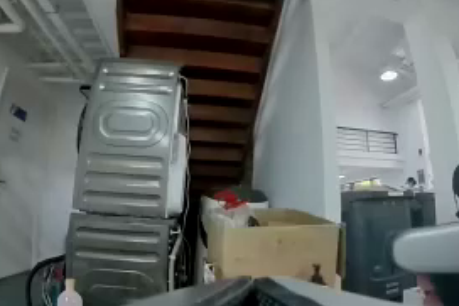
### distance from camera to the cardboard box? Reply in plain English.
The cardboard box sits 100.2 cm from the camera.

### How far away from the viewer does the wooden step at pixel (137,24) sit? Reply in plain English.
Looking through the camera, the wooden step at pixel (137,24) is about 178.2 cm away.

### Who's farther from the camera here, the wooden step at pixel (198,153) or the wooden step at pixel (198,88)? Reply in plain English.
Out of the wooden step at pixel (198,153) and the wooden step at pixel (198,88), the one further from the camera is the wooden step at pixel (198,153).

